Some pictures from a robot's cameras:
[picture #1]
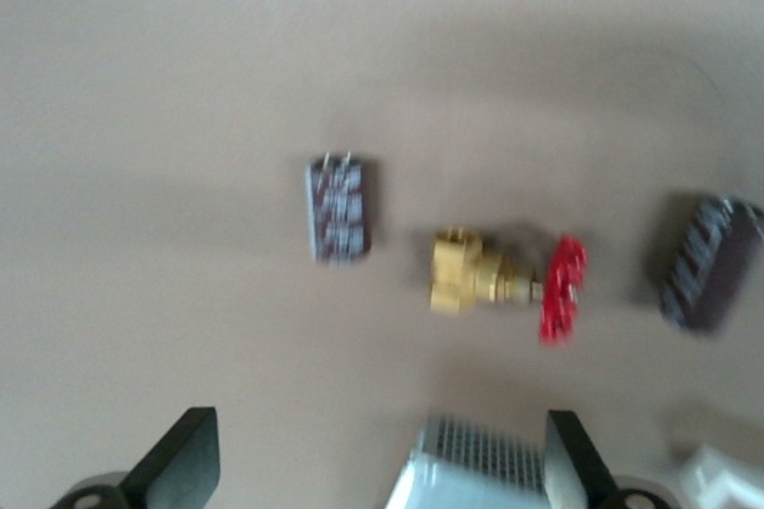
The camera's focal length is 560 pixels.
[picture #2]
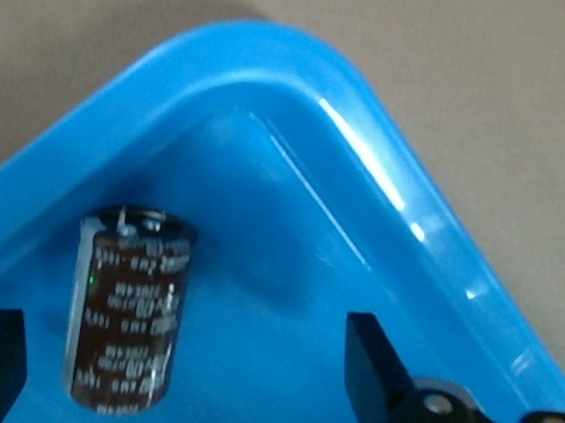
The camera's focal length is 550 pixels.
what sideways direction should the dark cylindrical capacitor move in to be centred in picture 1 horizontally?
left
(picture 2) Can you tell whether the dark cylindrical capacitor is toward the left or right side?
left
